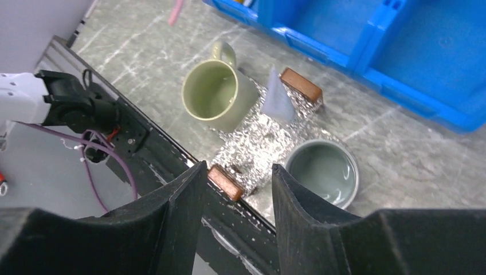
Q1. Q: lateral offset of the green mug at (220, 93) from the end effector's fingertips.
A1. 4.4cm to the left.

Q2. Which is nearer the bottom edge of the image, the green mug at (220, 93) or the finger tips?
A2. The finger tips.

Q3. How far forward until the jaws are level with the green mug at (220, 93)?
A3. 26.4cm.

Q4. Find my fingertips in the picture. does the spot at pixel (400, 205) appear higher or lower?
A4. Lower.

